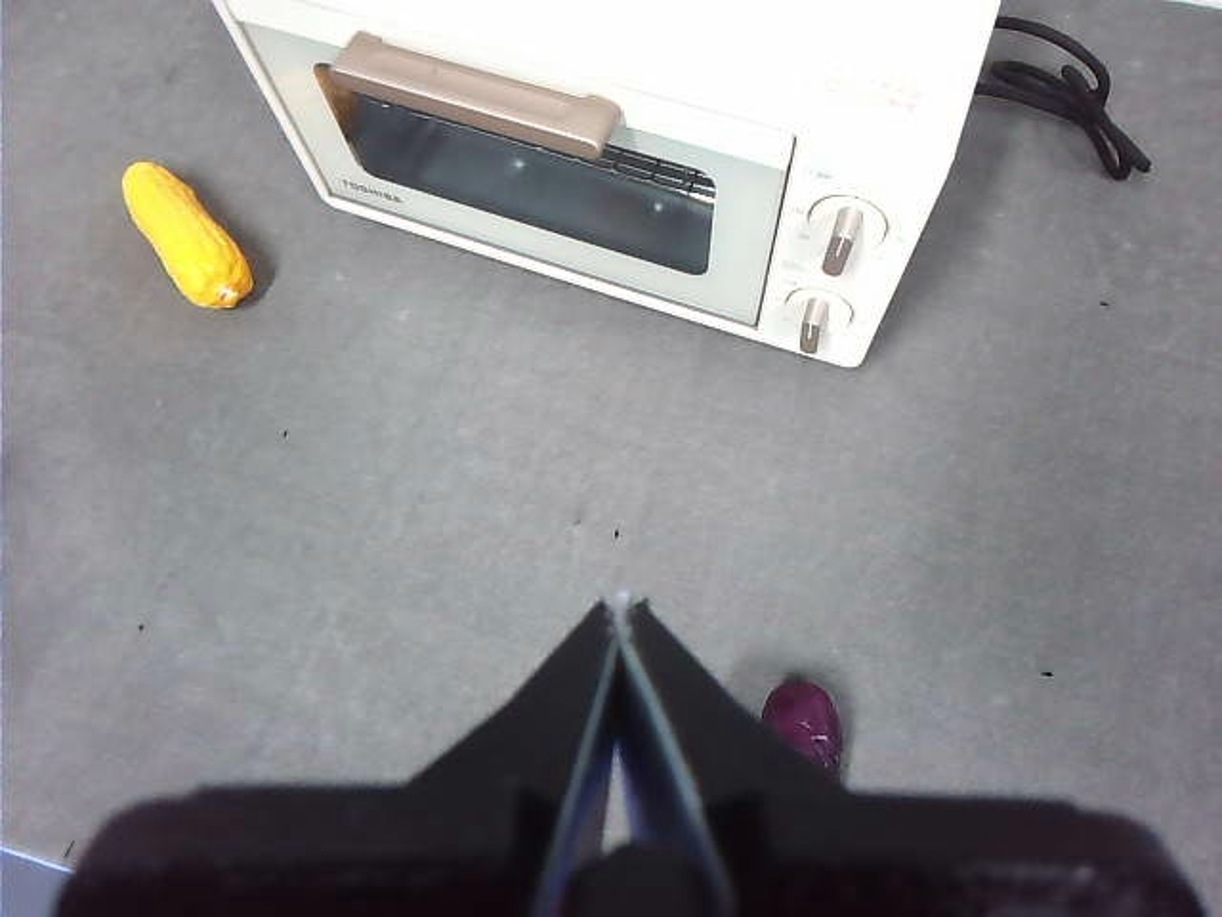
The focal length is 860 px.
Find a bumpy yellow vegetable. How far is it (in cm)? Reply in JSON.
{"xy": [205, 262], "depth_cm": 53.8}
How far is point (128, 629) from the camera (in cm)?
48.8
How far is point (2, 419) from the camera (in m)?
0.538
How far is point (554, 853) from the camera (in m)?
0.074
